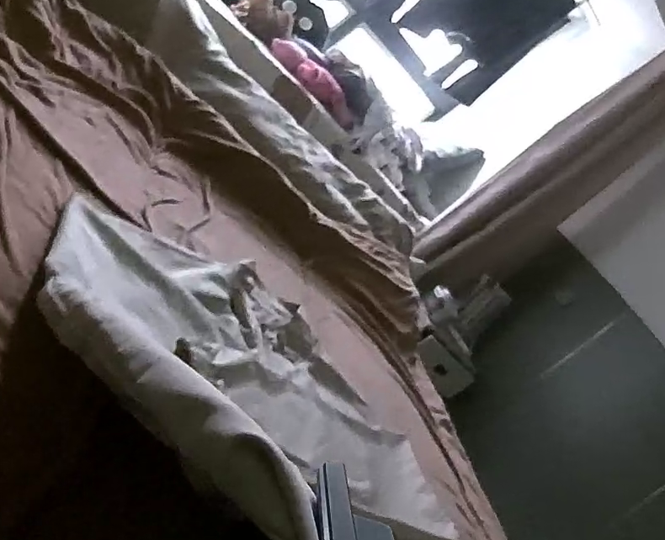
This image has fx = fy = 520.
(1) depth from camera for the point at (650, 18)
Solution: 193 cm
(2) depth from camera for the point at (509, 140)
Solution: 234 cm
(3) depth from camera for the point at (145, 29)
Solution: 105 cm
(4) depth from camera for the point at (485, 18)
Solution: 206 cm
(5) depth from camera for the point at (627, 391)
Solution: 171 cm
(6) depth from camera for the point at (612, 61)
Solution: 216 cm
